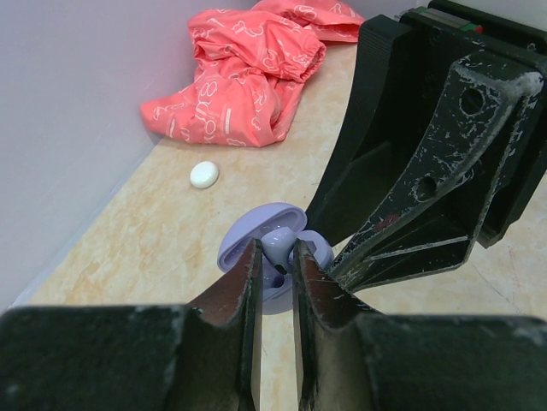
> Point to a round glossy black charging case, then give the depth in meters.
Not in frame.
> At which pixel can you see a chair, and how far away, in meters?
Chair not found.
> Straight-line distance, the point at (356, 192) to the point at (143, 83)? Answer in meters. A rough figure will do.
0.59
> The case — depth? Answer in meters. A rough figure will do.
0.15
